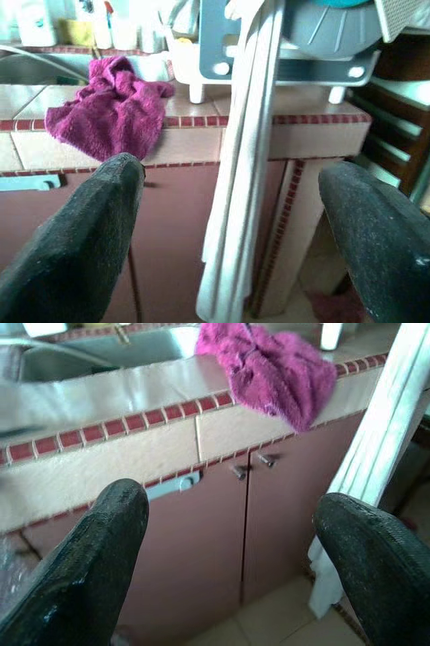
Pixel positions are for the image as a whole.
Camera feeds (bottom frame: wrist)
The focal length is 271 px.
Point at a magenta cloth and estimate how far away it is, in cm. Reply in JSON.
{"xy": [271, 370], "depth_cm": 30.2}
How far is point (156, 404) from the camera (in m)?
0.286
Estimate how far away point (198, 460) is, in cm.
32.1
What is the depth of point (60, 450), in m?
0.236
